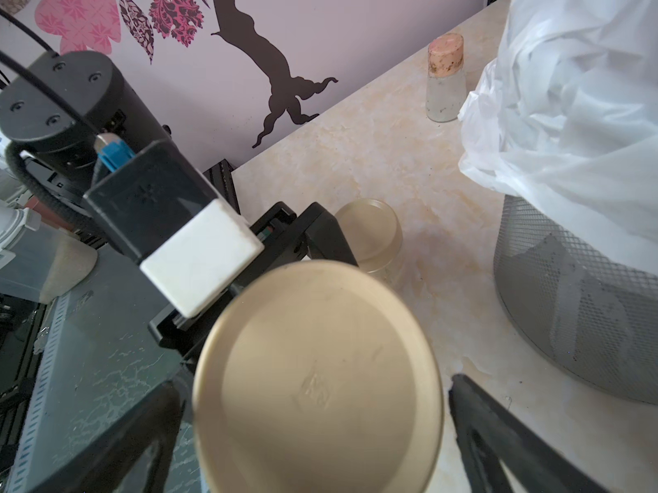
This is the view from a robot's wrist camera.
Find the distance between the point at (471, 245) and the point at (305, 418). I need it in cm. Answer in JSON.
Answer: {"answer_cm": 36.1}
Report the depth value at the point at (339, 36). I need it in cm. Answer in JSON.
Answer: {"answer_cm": 58.6}
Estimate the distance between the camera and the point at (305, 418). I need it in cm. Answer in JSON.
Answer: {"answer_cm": 8.9}
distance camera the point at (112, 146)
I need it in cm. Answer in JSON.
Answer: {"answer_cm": 9.1}
